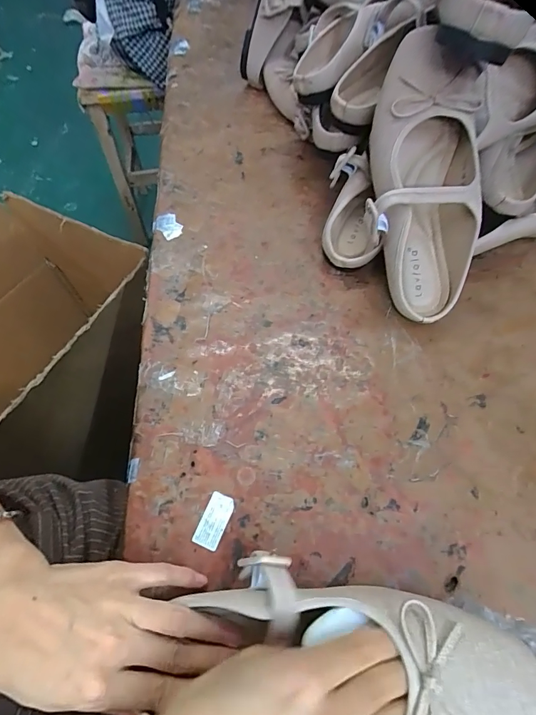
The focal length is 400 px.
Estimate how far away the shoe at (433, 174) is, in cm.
36.1
